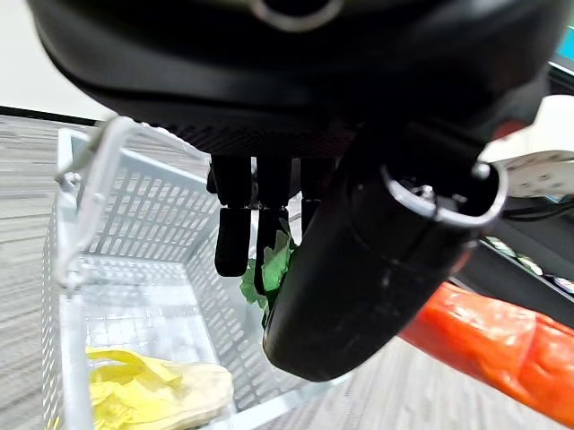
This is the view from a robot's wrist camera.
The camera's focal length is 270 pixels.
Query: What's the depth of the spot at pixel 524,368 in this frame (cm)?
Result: Somewhere near 11.2 centimeters.
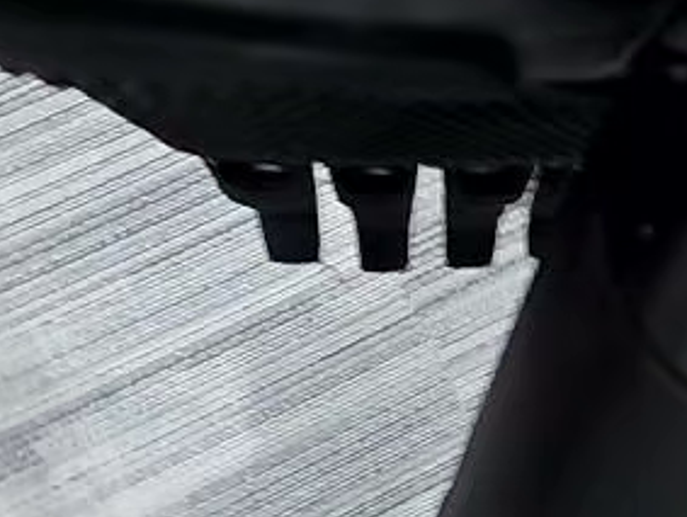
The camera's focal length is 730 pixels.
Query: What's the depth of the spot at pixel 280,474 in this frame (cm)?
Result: Somewhere near 57.6 centimeters.
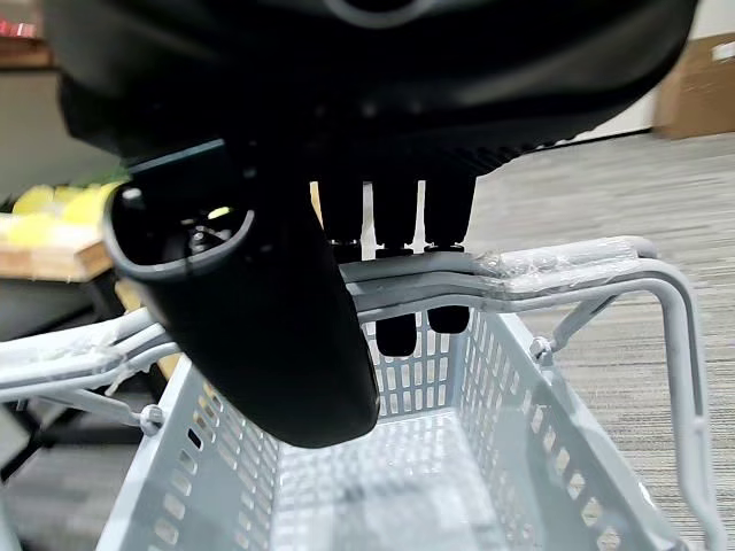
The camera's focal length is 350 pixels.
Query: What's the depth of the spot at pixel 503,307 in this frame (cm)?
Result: Somewhere near 9.8 centimeters.
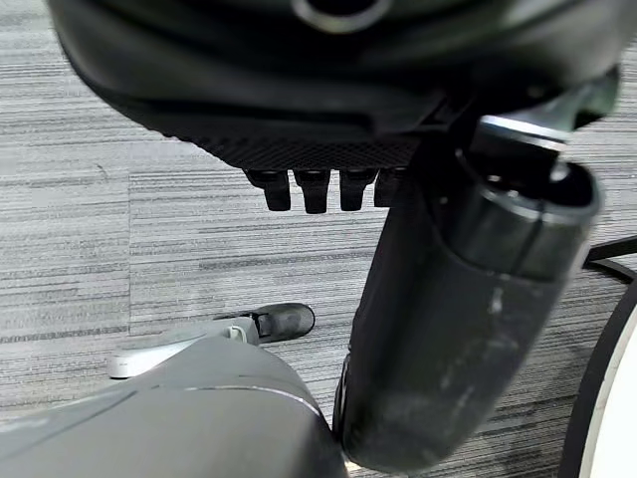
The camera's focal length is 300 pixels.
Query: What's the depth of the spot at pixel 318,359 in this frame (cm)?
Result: Somewhere near 56.9 centimeters.
